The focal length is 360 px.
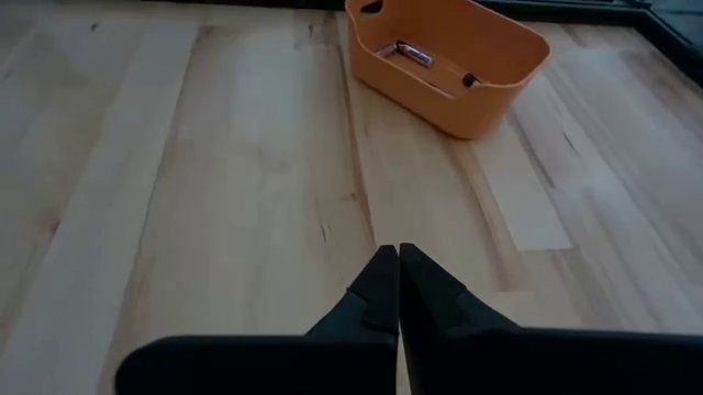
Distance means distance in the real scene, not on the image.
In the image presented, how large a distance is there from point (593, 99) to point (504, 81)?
0.344ft

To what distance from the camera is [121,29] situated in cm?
32.8

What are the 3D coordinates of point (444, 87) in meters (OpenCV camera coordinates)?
(0.082, -0.101, 0.324)

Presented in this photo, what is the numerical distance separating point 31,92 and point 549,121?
0.42 meters

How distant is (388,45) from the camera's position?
0.35 metres

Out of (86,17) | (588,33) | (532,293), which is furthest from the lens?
(588,33)

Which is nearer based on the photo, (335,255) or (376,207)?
(335,255)

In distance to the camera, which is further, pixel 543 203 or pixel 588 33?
pixel 588 33

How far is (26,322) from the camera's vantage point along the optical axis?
174mm

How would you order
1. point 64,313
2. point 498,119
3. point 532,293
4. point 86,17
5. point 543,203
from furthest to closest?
point 86,17
point 498,119
point 543,203
point 532,293
point 64,313

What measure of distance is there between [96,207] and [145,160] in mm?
43

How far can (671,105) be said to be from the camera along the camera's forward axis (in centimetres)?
35.4

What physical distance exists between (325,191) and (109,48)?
9.51 inches

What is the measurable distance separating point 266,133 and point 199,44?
13.4 centimetres

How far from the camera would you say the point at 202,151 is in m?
0.25

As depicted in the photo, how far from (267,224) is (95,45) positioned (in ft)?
0.80

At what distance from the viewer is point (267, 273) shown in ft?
0.67

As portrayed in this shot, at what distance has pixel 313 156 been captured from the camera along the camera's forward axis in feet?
0.85

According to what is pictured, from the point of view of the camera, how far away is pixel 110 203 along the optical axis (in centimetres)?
21.9

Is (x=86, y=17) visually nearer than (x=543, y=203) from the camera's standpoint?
No

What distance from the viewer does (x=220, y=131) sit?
26.5cm

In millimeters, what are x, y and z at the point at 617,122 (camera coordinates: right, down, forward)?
(243, -71, 327)

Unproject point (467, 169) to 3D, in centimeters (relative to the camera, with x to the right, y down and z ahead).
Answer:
(8.5, -2.2, 27.0)
